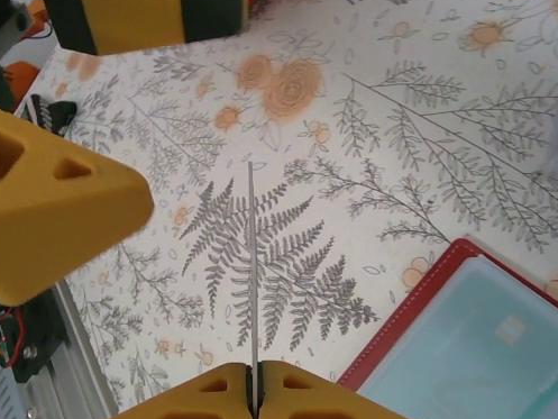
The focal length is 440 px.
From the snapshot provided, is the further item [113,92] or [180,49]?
[113,92]

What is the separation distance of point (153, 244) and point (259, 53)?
16.7 centimetres

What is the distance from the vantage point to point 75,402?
33.8 cm

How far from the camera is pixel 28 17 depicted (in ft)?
0.533

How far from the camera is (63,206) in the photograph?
0.079 meters

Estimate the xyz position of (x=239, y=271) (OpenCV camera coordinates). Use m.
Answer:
(-0.026, 0.040, 0.288)

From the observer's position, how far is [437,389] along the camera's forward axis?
0.199 metres

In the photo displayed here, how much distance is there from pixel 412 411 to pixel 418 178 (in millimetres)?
117

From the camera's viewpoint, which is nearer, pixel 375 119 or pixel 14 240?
pixel 14 240

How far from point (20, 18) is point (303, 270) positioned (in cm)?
18.5

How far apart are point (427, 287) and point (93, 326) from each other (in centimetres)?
26.8

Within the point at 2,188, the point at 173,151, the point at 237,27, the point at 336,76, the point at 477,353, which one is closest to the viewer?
the point at 2,188

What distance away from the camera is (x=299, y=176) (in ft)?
0.931

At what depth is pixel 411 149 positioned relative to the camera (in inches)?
9.77

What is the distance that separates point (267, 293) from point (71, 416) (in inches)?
8.06

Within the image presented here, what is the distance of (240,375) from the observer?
3.23 inches

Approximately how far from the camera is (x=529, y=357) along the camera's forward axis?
184 mm

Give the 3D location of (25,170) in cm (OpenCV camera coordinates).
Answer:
(-4.6, -0.7, 7.7)

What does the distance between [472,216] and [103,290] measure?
28.3 cm

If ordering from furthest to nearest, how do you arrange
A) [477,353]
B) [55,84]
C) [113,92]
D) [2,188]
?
[55,84] → [113,92] → [477,353] → [2,188]

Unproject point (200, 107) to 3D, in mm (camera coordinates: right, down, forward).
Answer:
(-63, -82, 356)

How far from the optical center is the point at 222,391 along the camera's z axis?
78mm

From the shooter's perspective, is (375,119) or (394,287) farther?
(375,119)
